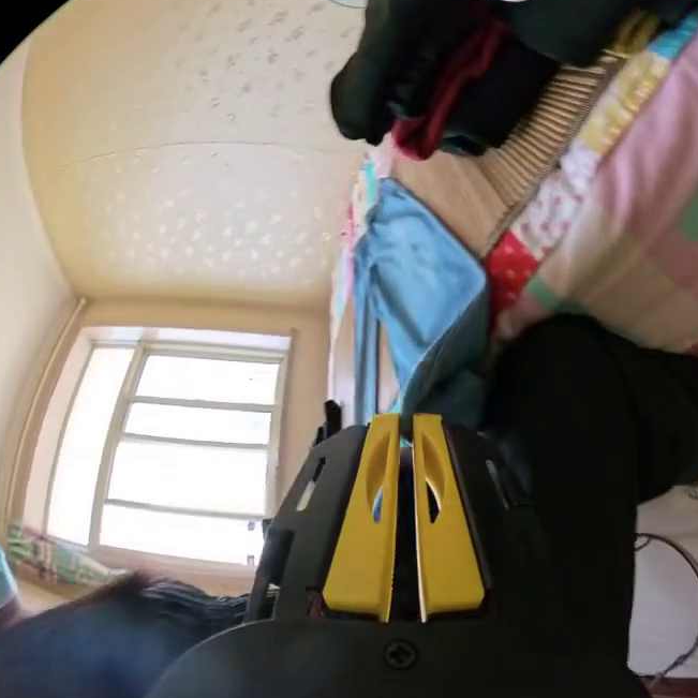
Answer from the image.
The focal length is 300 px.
Could you estimate how far the surface at (x=239, y=211) is from the camera in feet? 5.7
what depth is the surface at (x=194, y=349) at
Answer in feet. 7.6
Checking: how far is the surface at (x=262, y=476) from my camera right now in feet? 5.9
Report the depth value at the surface at (x=296, y=279). Answer in feet. 7.2
